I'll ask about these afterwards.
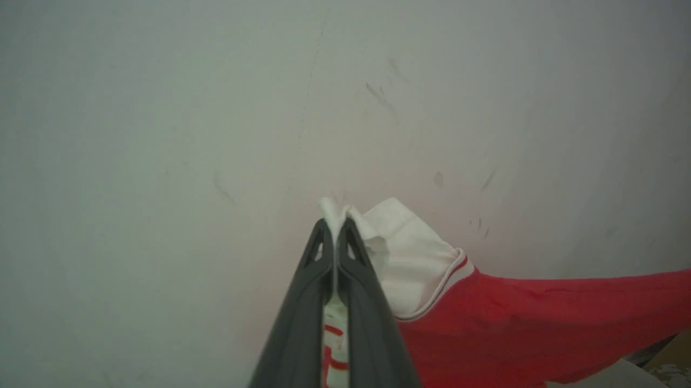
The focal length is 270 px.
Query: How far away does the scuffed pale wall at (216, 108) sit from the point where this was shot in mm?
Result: 199 mm.
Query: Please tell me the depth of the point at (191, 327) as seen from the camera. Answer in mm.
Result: 276 mm.
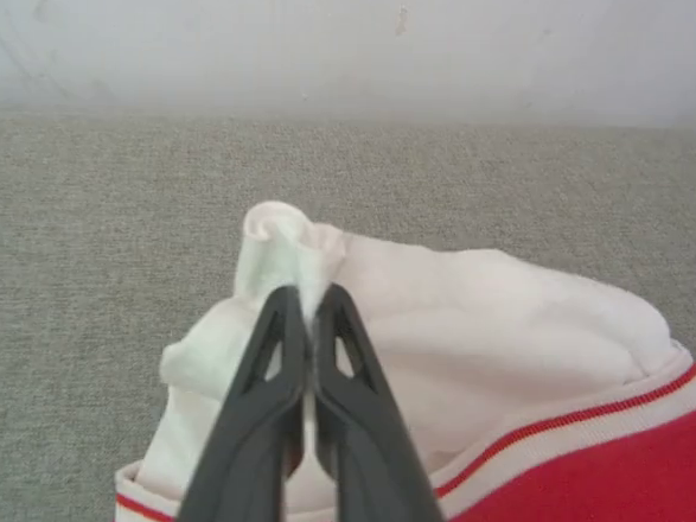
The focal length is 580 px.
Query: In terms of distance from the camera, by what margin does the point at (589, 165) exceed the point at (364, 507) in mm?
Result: 267 mm.
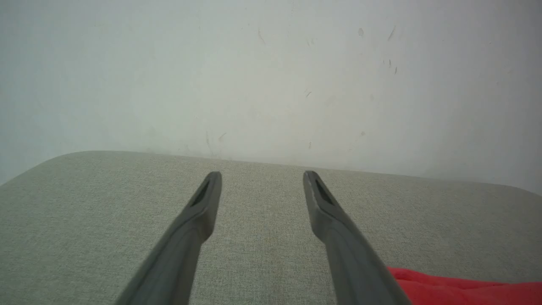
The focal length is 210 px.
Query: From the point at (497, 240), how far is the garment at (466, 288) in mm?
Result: 134 mm.
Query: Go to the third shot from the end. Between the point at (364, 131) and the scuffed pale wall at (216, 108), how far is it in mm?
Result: 118 mm.
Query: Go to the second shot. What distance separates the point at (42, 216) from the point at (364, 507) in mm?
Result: 230 mm.
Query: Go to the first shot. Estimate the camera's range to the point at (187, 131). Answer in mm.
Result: 201 mm.
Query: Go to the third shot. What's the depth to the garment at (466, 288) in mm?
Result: 199 mm.
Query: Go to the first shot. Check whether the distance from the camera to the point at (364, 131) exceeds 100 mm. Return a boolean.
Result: True
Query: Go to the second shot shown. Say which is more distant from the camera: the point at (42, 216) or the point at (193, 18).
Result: The point at (193, 18).
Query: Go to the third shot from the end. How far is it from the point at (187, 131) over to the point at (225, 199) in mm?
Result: 62 mm.
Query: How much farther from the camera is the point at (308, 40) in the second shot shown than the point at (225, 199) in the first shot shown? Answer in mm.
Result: 170 mm.
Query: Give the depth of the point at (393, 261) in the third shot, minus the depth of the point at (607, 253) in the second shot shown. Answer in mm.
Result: -50 mm.
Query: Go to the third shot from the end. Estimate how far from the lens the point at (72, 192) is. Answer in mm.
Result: 199 mm.
